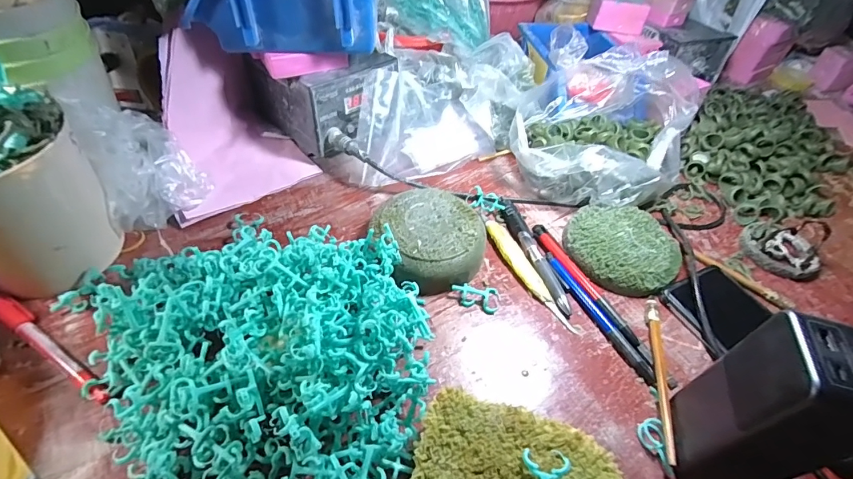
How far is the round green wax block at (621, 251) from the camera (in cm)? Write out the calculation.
Edges: (562, 246), (680, 247)
Actual size across the line of sight ≈ 11.4 cm
Apparent size = √((680 − 562)² + (247 − 246)²) = 118 px
Focal length ≈ 430 px
Distance = focal length × actual size ÷ apparent size = 430 × 11.4 ÷ 118 = 41.5 cm
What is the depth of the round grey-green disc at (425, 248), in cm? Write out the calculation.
Edges: (369, 228), (485, 228)
Actual size across the line of sight ≈ 10.6 cm
Apparent size = 485 − 369 = 116 px
Distance = focal length × actual size ÷ apparent size = 430 × 10.6 ÷ 116 = 39.3 cm
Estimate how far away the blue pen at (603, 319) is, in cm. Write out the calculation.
Edges: (548, 263), (654, 379)
Actual size across the line of sight ≈ 13.6 cm
Apparent size = √((654 − 548)² + (379 − 263)²) = 157 px
Distance = focal length × actual size ÷ apparent size = 430 × 13.6 ÷ 157 = 37.2 cm
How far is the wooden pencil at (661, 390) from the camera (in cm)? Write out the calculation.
Edges: (650, 299), (674, 467)
Actual size across the line of sight ≈ 13.2 cm
Apparent size = √((674 − 650)² + (467 − 299)²) = 170 px
Distance = focal length × actual size ÷ apparent size = 430 × 13.2 ÷ 170 = 33.4 cm
